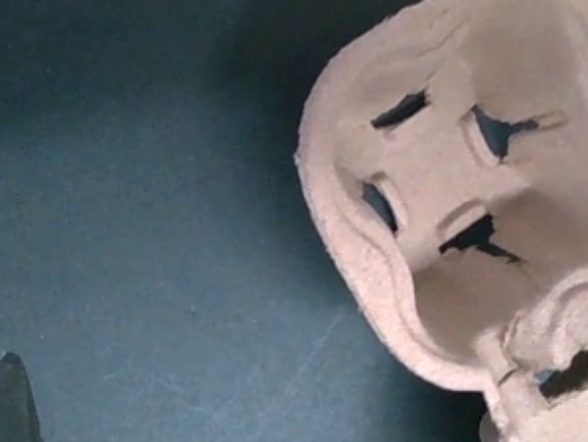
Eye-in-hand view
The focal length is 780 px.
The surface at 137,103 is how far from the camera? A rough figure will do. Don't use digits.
Two hundred eighteen millimetres
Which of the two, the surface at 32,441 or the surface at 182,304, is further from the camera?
The surface at 182,304
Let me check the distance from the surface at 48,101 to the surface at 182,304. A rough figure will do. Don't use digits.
Sixty-six millimetres
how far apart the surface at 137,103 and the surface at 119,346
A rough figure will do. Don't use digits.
Sixty-six millimetres
